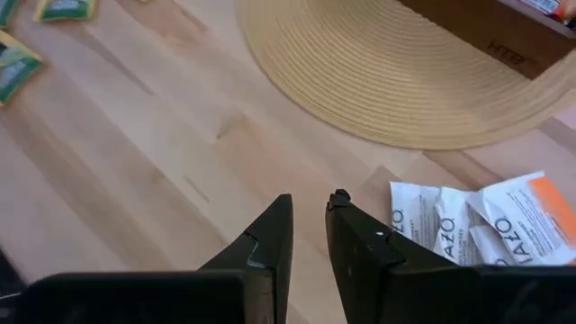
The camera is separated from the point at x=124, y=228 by 25.1 centimeters.
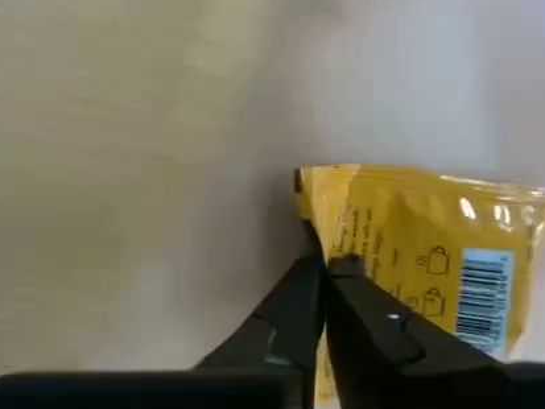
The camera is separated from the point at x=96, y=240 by 10.9 centimeters.
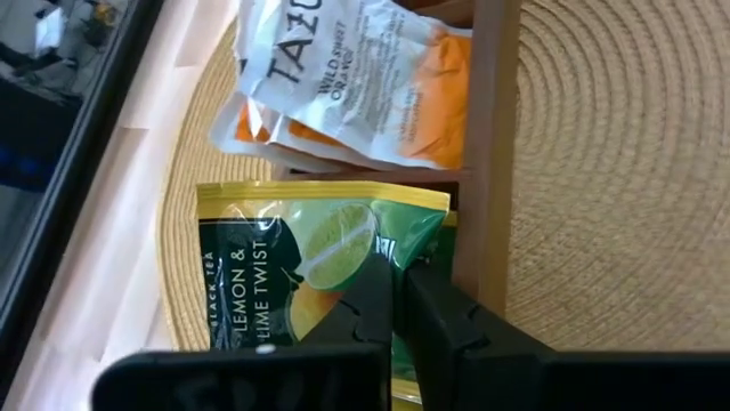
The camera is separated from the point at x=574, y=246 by 13.6 centimeters.
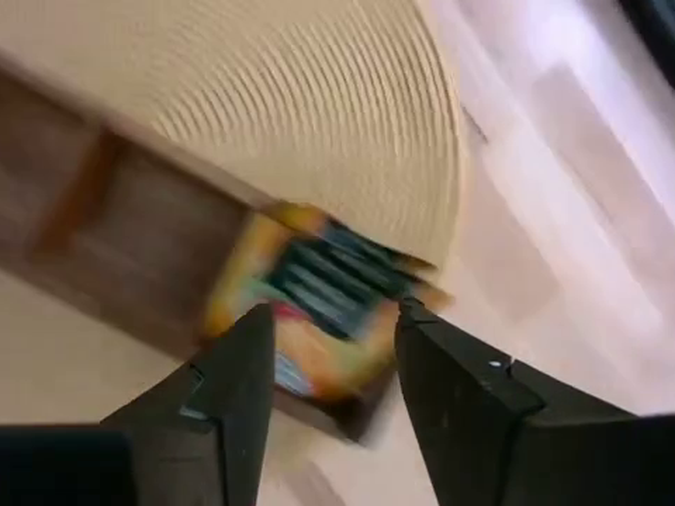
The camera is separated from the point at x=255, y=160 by 25.1 centimeters.
